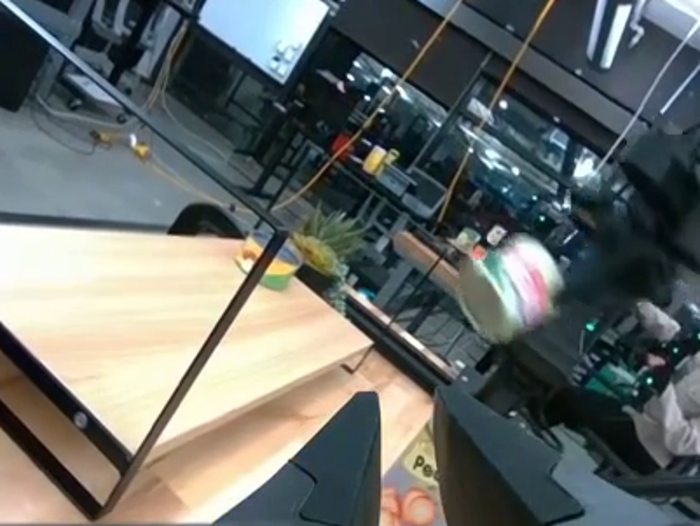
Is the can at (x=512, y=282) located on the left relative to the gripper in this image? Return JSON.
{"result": false}

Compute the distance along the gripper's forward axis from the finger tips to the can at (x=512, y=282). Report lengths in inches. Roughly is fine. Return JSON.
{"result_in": 13}

